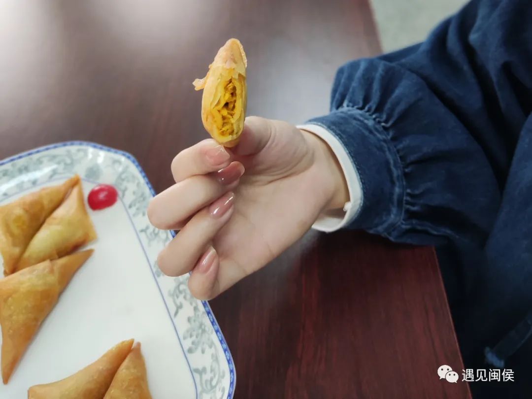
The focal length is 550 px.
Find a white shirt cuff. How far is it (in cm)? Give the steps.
Position in the image: (350, 180)
Edge pixels: (327, 130), (344, 225)
Size in the image = √((344 − 327)² + (225 − 130)²) = 97 px
Real size ≈ 7.0 cm
Distance from the camera = focal length × real size ÷ size in the image = 550 × 7.0 ÷ 97 = 39.7 cm
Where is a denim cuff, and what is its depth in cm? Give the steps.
Position in the image: (370, 167)
Edge pixels: (347, 107), (391, 229)
Size in the image = √((391 − 347)² + (229 − 107)²) = 130 px
Real size ≈ 9.6 cm
Distance from the camera = focal length × real size ÷ size in the image = 550 × 9.6 ÷ 130 = 40.6 cm
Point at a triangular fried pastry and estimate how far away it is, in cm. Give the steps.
Position in the image: (61, 232)
Edge pixels: (17, 270), (84, 202)
Size in the image = √((84 − 17)² + (270 − 202)²) = 95 px
Real size ≈ 7.9 cm
Distance from the camera = focal length × real size ÷ size in the image = 550 × 7.9 ÷ 95 = 45.7 cm
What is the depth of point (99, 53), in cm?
57.9
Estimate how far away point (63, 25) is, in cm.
61.4
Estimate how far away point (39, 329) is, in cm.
41.0
